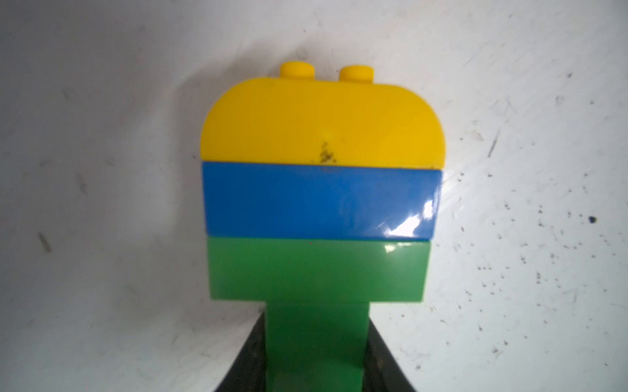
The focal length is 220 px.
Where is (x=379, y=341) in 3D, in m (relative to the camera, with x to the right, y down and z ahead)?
(0.022, 0.047, 0.074)

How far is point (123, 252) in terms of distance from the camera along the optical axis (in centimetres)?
9.1

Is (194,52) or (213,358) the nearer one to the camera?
(194,52)

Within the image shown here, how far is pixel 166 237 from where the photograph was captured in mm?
91

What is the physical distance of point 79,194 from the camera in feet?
0.278

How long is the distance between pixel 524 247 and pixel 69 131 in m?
0.197

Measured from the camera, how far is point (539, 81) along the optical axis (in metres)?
0.090

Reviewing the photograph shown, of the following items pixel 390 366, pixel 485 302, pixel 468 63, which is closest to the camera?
pixel 390 366

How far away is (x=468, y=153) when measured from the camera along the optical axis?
0.093 meters

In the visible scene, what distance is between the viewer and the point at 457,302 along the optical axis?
0.109 meters

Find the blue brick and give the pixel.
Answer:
(319, 200)

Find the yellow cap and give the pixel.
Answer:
(322,122)

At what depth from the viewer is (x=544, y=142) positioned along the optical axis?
9.5 cm

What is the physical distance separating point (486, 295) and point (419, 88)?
100 mm

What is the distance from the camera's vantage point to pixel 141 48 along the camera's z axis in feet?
0.251

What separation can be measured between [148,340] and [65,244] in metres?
0.051

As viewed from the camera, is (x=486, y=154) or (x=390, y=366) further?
(x=486, y=154)

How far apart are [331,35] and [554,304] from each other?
6.46 inches

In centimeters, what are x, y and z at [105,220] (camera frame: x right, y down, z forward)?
(-8.2, 1.1, 8.7)
